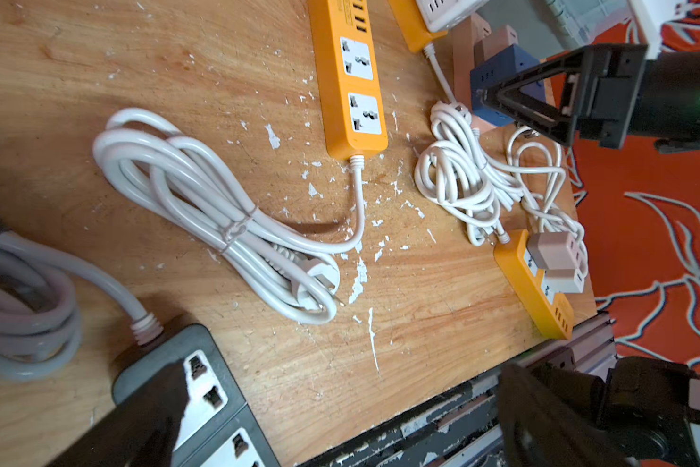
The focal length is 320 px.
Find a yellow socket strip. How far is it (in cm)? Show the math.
Location: (547, 306)
Edge pixels: (509, 242), (566, 339)
Apparent size = √((566 - 509)² + (339 - 242)²) = 113 px
Actual size ≈ 15.0 cm
Distance = focal length · actual size / apparent size = 320 · 15.0 / 113 = 42.5 cm
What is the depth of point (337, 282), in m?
0.242
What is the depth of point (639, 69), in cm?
22.0
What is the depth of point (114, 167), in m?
0.159
